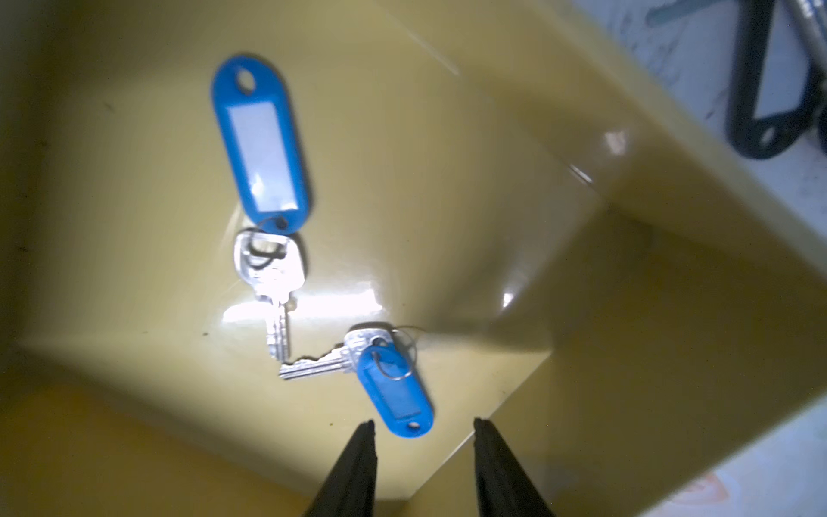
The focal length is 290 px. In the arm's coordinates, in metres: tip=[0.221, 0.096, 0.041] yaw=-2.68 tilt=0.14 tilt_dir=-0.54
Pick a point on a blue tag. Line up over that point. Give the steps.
Blue tag: at (392, 386)
Going straight down, the gripper lands at: (425, 368)
Gap right in the picture ≈ -0.013 m
Gap up in the picture ≈ -0.006 m
Picture right, in the arm's axes = (cos(yaw), sin(yaw)) = (cos(-2.68), sin(-2.68)) = (-0.895, -0.445)
Picture up, in the arm's axes = (-sin(yaw), cos(yaw)) = (0.445, -0.895)
Move = gap right × picture right + gap up × picture up = -0.013 × (-0.895, -0.445) + (-0.006) × (0.445, -0.895) = (0.009, 0.011) m
New position = tip + move = (0.221, 0.096) + (0.009, 0.011) = (0.230, 0.107) m
Distance to move = √(0.009² + 0.011²) = 0.014 m
Lined up before the move (within 0.02 m)? 0.014 < 0.02, so yes
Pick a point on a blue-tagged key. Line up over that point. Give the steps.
Blue-tagged key: at (251, 103)
Going straight down, the gripper lands at: (425, 368)
Gap right in the picture ≈ -0.052 m
Gap up in the picture ≈ 0.094 m
Picture right, in the arm's axes = (cos(yaw), sin(yaw)) = (cos(-2.68), sin(-2.68)) = (-0.895, -0.445)
Picture up, in the arm's axes = (-sin(yaw), cos(yaw)) = (0.445, -0.895)
Move = gap right × picture right + gap up × picture up = -0.052 × (-0.895, -0.445) + 0.094 × (0.445, -0.895) = (0.088, -0.061) m
New position = tip + move = (0.221, 0.096) + (0.088, -0.061) = (0.309, 0.035) m
Distance to move = √(0.088² + (-0.061)²) = 0.107 m
Lined up before the move (within 0.02 m)? 0.107 ≥ 0.02, so no
